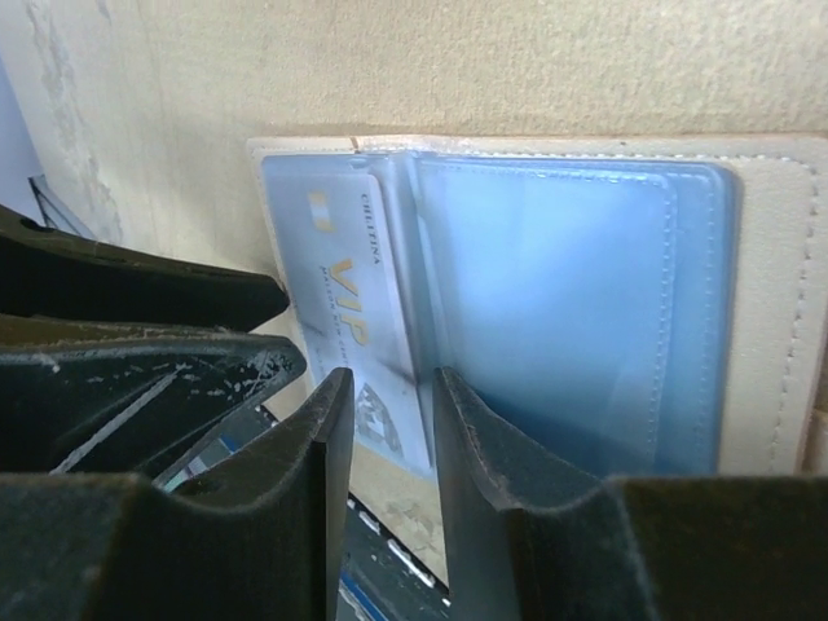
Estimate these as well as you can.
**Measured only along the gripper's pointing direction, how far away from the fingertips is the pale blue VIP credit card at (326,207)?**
That'd be 0.040 m.

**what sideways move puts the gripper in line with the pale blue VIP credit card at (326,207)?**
Probably 0.019 m to the left.

